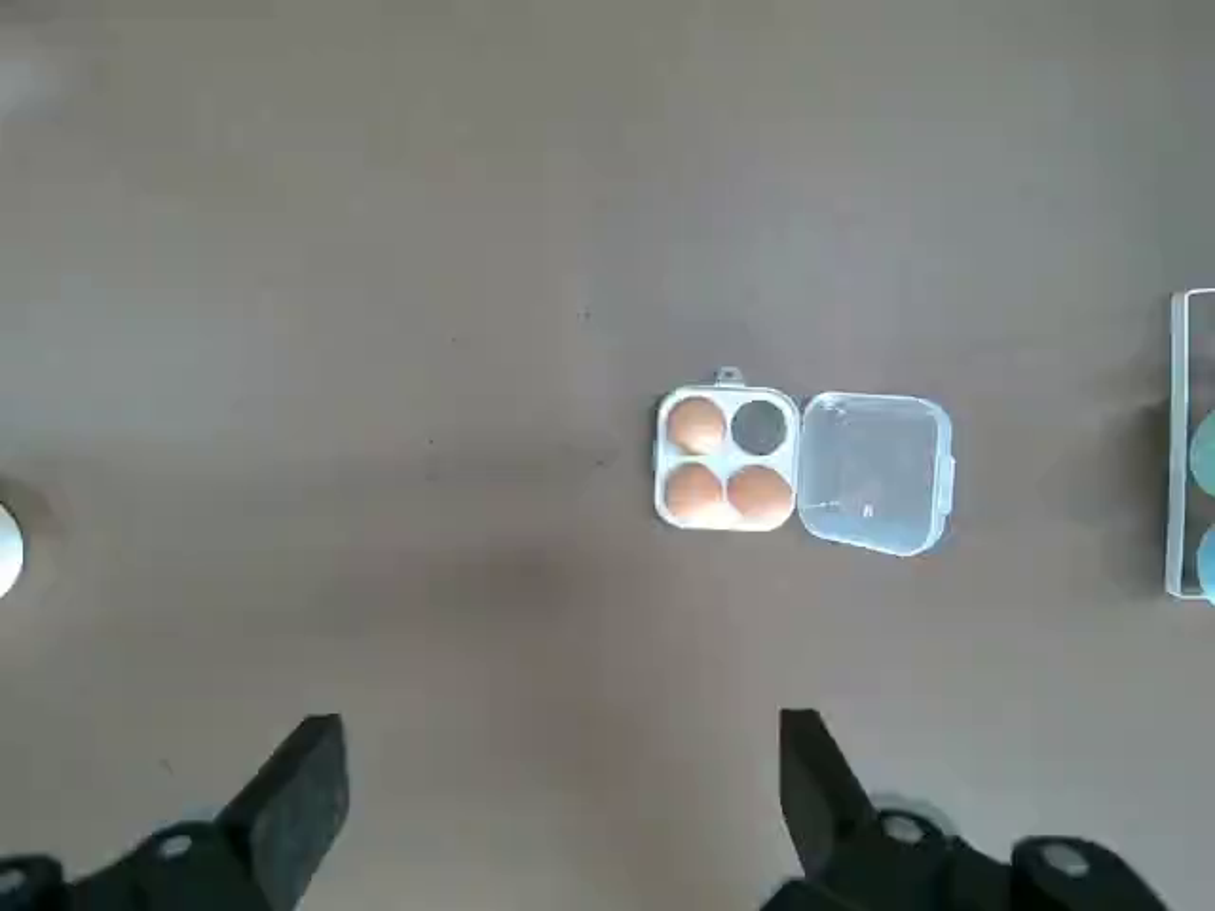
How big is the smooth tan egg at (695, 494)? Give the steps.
Actual size ≈ 4.4 cm
Opposite edges: (695, 464), (695, 524)
Size in the image = 524 - 464 = 60 px
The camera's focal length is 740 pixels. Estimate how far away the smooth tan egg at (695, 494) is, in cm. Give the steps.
Distance = focal length * actual size / size in the image = 740 * 4.4 / 60 = 54.3 cm
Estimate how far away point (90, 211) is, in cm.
56.7
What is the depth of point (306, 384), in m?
0.57
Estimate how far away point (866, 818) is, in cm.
10.2
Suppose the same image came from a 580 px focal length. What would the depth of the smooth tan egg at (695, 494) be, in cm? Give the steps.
Distance = focal length * actual size / size in the image = 580 * 4.4 / 60 = 42.5 cm
